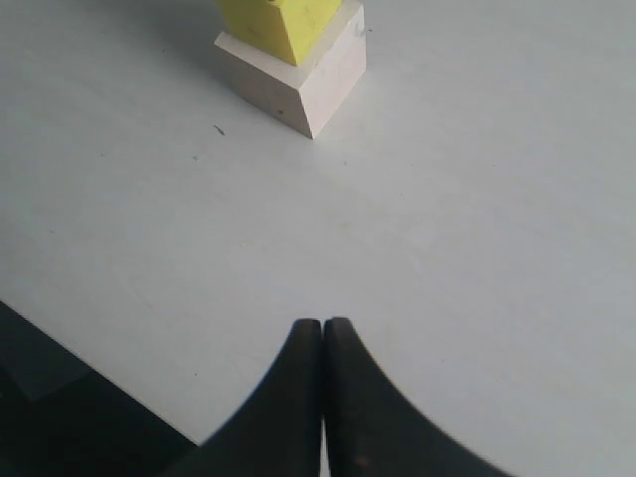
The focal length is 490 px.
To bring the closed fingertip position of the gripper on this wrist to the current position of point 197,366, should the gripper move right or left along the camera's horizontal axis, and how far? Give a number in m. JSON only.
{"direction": "left", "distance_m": 0.092}

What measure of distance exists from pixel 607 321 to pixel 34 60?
54.1cm

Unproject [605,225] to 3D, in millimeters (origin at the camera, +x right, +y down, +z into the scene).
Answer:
(212, 4, 362)

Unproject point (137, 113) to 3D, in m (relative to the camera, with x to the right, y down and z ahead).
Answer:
(-0.161, -0.095, 0.444)

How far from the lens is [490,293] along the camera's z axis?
0.359m

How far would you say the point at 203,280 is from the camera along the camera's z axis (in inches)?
15.36

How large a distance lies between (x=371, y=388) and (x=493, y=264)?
1.001 ft

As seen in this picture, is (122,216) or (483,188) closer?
(483,188)

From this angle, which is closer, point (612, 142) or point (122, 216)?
point (612, 142)

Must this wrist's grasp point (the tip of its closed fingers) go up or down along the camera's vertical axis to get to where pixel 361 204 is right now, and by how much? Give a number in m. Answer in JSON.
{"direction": "up", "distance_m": 0.046}

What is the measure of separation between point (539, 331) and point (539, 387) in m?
0.037

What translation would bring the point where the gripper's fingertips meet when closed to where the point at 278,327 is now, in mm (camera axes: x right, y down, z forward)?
(-30, 48, 252)

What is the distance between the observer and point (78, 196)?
0.427 meters

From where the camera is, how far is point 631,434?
0.322 metres

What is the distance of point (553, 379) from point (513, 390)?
28mm

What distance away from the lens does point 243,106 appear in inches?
16.98

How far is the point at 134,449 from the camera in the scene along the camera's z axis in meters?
0.407

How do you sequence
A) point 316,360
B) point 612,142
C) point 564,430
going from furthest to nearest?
point 612,142
point 564,430
point 316,360

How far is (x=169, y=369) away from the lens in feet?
1.227

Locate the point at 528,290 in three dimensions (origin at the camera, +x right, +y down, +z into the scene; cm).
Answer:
(15.3, 5.1, 35.6)

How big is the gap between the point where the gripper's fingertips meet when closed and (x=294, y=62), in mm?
260

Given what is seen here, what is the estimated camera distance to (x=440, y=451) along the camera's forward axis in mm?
66

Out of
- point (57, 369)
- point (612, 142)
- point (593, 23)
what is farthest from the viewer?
point (57, 369)

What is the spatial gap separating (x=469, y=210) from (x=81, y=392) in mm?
366

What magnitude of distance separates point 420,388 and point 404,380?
0.039 ft

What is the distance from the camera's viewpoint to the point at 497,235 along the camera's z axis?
37.0 cm
